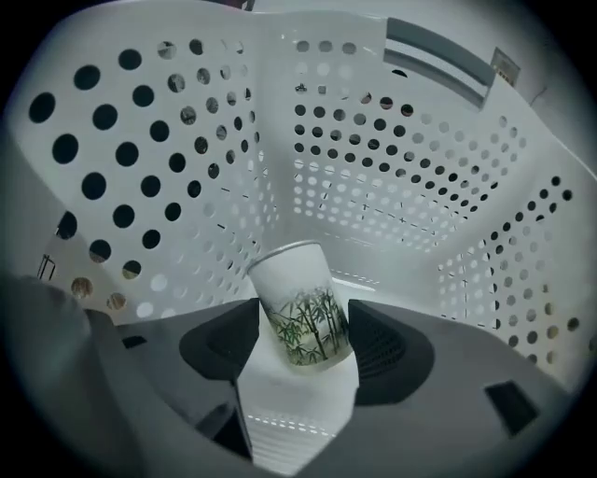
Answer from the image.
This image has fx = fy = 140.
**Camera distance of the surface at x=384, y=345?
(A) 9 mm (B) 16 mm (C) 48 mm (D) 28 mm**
C

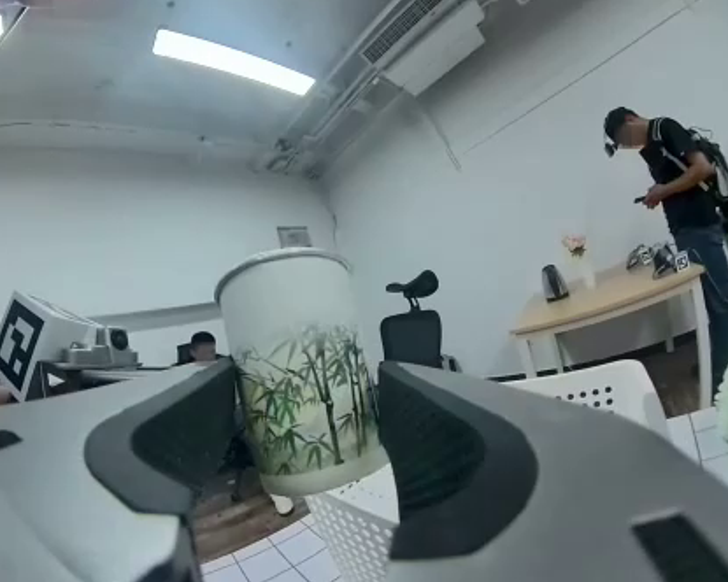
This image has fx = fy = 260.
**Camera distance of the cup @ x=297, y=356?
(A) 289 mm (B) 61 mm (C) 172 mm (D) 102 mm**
D

